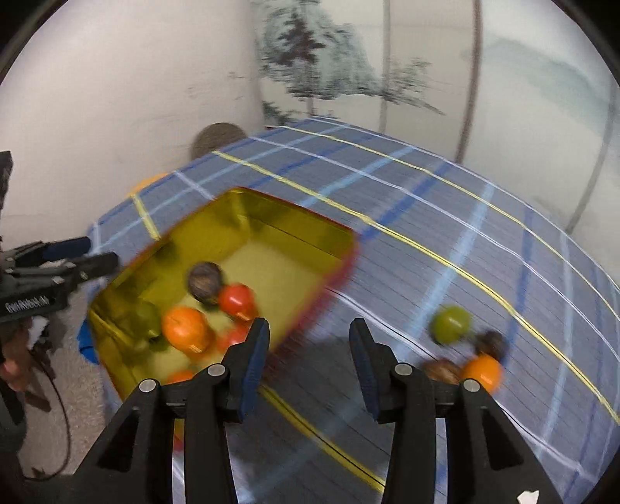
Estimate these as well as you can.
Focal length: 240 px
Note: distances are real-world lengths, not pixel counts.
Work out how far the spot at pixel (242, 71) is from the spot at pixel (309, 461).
77.3 in
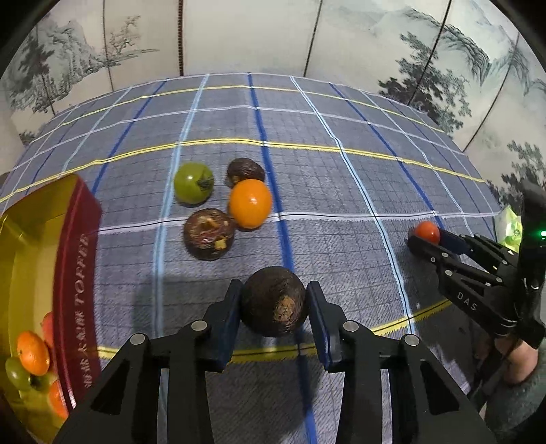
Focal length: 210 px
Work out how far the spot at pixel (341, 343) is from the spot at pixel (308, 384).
2.9 in
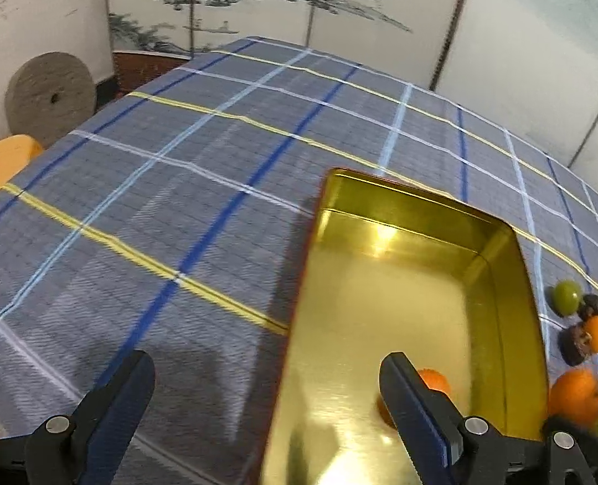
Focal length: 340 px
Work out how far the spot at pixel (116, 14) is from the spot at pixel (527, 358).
71.4 in
